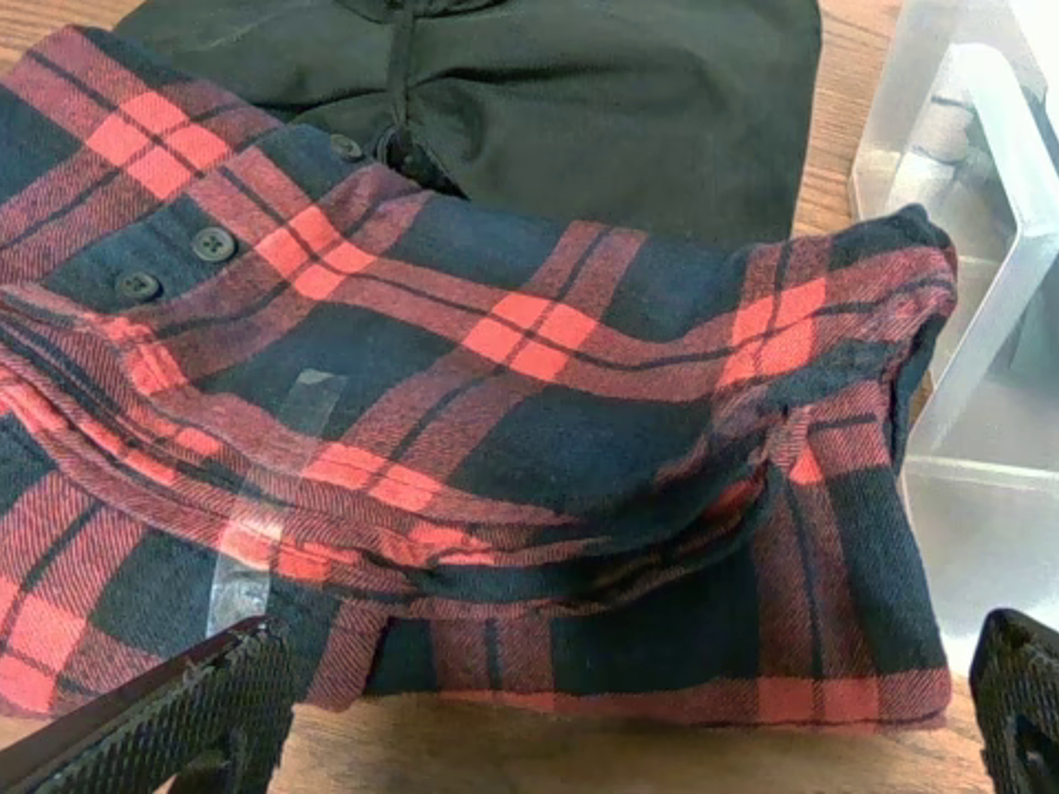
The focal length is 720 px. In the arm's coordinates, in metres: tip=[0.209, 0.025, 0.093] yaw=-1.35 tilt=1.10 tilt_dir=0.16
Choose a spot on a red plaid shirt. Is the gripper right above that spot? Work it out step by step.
Red plaid shirt: at (415, 420)
Going straight down, the gripper lands at: (563, 778)
Offset right in the image ≈ -0.044 m
Offset up in the image ≈ 0.077 m
Image right, in the arm's axes = (cos(yaw), sin(yaw)) = (cos(-1.35), sin(-1.35)) = (0.219, -0.976)
Image up, in the arm's axes = (-sin(yaw), cos(yaw)) = (0.976, 0.219)
Move = offset right × image right + offset up × image up = -0.044 × (0.219, -0.976) + 0.077 × (0.976, 0.219) = (0.066, 0.060) m
New position = tip + move = (0.209, 0.025) + (0.066, 0.060) = (0.275, 0.085) m
Distance to move = √(0.066² + 0.060²) = 0.089 m
Lined up (within 0.02 m)? 0.089 ≥ 0.02, so no
